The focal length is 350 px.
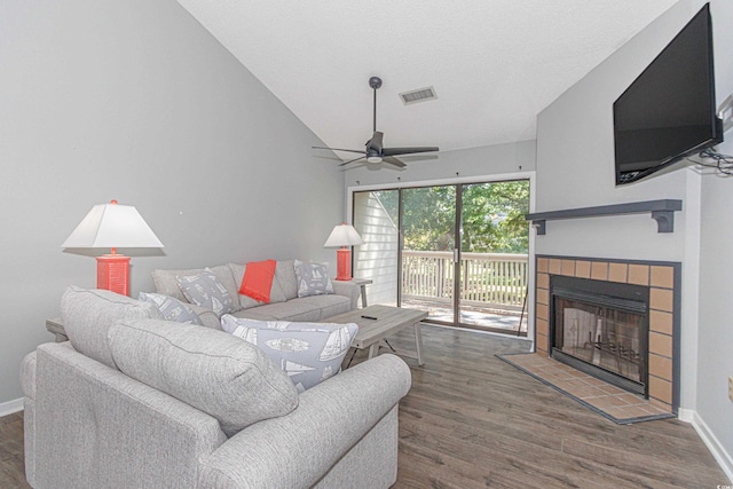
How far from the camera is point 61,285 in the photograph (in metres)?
2.62

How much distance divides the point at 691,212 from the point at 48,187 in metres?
4.39

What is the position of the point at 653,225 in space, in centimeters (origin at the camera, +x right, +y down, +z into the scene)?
(207, -14, 256)

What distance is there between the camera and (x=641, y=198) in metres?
2.65

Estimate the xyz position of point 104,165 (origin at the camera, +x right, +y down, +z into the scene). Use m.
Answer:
(-2.08, -0.63, 2.82)

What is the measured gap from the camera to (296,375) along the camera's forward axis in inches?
47.9

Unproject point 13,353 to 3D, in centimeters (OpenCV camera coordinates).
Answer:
(-241, 74, 242)

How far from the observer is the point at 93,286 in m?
2.79

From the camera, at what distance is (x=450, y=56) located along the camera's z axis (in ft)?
10.7

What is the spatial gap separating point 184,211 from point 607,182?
12.5 ft

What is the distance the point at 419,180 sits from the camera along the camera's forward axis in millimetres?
5023

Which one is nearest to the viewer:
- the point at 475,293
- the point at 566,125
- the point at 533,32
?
the point at 533,32

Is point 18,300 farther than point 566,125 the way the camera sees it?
No

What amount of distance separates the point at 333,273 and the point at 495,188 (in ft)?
8.57

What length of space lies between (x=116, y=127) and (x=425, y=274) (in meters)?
3.92

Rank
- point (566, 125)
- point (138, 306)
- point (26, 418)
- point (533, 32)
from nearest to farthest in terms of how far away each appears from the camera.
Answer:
point (138, 306) → point (26, 418) → point (533, 32) → point (566, 125)

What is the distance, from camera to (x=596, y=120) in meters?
3.07

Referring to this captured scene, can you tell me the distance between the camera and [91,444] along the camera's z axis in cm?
123

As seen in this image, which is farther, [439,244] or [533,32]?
[439,244]

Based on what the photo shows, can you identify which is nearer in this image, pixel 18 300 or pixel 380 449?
pixel 380 449

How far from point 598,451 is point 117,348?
240cm

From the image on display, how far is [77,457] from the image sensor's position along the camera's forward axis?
128cm

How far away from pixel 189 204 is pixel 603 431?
3770mm
